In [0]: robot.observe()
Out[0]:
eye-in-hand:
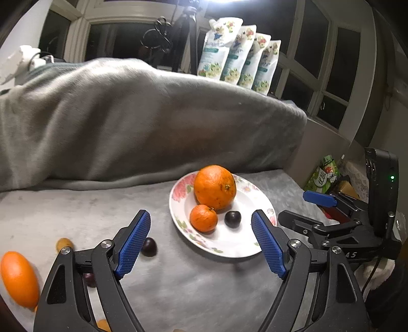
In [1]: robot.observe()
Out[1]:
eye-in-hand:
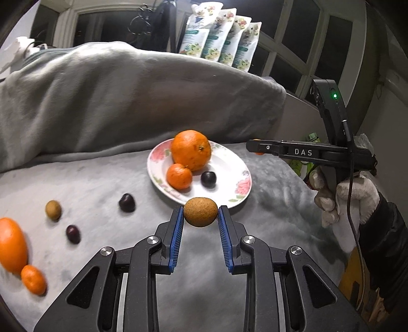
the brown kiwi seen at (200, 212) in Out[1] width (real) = 26 mm
